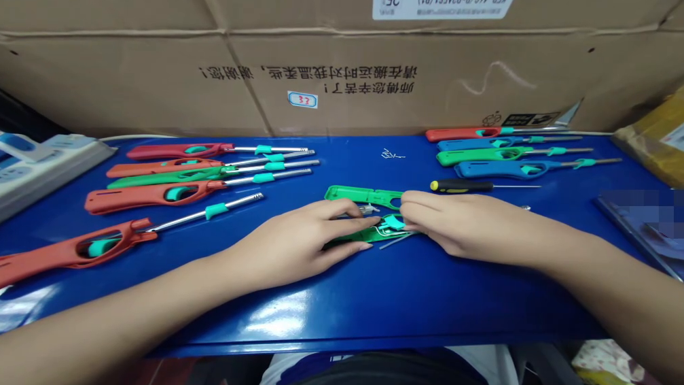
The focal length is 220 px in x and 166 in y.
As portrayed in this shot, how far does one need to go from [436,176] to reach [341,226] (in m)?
0.205

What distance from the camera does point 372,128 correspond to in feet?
1.319

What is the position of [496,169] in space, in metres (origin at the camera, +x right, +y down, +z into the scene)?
(0.221, -0.044, 0.300)

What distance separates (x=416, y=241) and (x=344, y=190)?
0.428 ft

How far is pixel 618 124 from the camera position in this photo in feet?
1.231

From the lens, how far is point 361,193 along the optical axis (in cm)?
29.4

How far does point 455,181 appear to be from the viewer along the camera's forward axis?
0.282m

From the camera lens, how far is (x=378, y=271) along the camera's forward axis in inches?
9.07

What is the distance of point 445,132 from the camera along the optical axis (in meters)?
0.380

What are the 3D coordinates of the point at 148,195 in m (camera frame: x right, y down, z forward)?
(-0.238, 0.006, 0.292)

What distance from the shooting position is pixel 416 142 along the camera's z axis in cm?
38.9

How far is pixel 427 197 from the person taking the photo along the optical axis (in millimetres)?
192

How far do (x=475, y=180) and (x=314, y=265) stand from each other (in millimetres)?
251

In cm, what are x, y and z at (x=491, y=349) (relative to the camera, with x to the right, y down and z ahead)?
(23.2, 32.0, 29.0)

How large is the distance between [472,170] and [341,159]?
19.7 cm

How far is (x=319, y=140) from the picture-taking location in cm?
41.8
